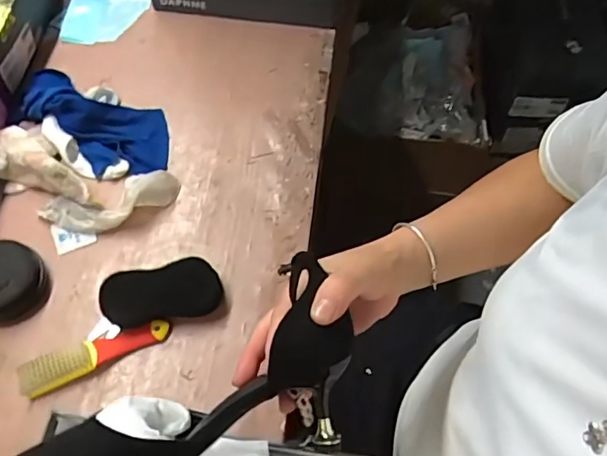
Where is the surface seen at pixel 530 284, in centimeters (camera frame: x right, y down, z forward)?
(13.6, 3.4, 32.6)

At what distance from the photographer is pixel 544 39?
1267mm

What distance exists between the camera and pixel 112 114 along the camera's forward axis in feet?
2.390

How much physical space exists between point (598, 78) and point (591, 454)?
4.721 ft

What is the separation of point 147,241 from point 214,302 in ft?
0.407

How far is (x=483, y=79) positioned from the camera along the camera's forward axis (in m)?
1.278

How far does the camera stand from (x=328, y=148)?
3.604 feet

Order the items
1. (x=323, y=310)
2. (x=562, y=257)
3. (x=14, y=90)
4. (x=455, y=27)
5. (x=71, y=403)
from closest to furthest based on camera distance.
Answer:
(x=562, y=257)
(x=323, y=310)
(x=71, y=403)
(x=14, y=90)
(x=455, y=27)

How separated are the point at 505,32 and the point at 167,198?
923mm

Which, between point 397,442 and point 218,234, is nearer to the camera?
point 397,442

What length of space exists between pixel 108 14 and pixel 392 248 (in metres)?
0.688

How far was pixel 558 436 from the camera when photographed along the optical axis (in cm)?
28.5

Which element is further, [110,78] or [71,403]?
[110,78]

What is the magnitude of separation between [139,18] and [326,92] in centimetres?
33.6

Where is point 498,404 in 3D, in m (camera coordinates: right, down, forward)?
(0.120, 0.109, 0.336)

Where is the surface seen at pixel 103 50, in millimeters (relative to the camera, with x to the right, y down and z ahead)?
(-306, -271, 829)

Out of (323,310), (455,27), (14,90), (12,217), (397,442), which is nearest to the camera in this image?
(323,310)

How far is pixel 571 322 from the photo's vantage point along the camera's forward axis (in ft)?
0.946

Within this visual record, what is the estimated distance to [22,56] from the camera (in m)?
0.756

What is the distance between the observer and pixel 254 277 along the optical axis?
0.652m

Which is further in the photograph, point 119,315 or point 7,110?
point 7,110

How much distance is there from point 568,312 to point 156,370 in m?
0.441

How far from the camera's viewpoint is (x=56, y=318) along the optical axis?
0.618 metres
